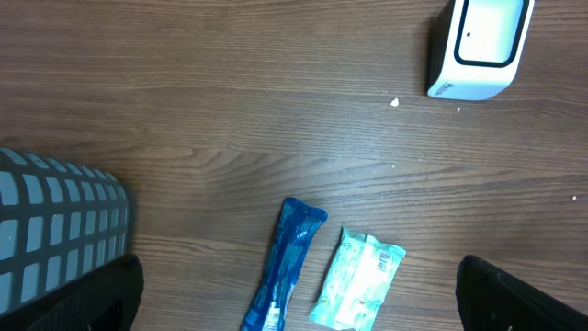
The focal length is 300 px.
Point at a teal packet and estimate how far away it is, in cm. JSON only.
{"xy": [366, 261], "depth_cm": 37.3}
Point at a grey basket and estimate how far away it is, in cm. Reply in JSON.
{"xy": [66, 212], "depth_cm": 25.2}
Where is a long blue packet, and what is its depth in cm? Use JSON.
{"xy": [300, 221], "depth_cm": 37.7}
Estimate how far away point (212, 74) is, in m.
0.424
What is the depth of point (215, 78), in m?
0.423
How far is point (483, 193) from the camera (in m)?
0.406
